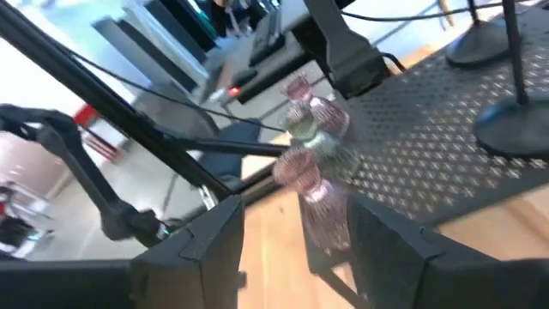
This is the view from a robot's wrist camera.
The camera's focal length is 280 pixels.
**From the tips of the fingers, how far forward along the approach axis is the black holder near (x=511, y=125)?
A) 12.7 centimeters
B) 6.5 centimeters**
A) 12.7 centimeters

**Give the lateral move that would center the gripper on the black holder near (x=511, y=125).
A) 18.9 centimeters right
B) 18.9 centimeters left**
A) 18.9 centimeters right

